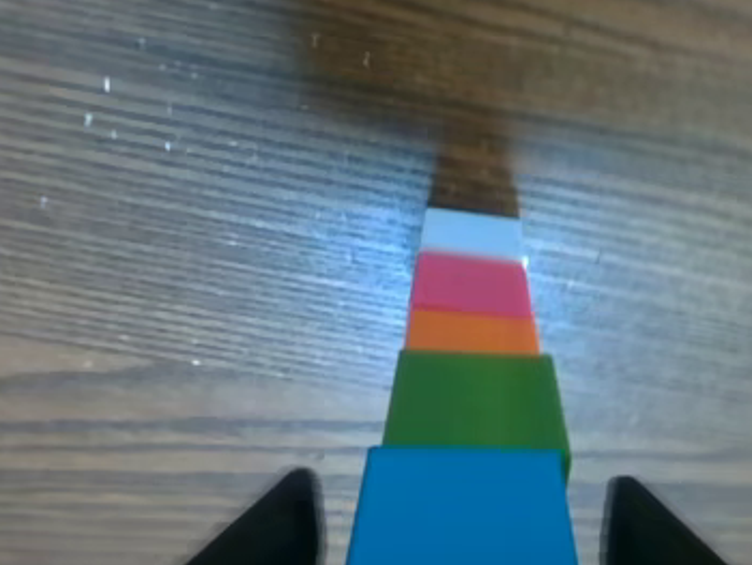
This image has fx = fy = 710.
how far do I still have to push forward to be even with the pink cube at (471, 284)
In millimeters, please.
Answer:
Around 55 mm forward.
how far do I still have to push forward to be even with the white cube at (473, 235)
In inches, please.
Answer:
Around 3.4 in forward.
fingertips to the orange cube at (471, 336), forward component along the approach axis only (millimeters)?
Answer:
That'd be 32 mm.
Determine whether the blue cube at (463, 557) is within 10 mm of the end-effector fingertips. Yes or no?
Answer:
No
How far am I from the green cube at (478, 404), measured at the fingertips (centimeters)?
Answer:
I'd put it at 1.5 cm.
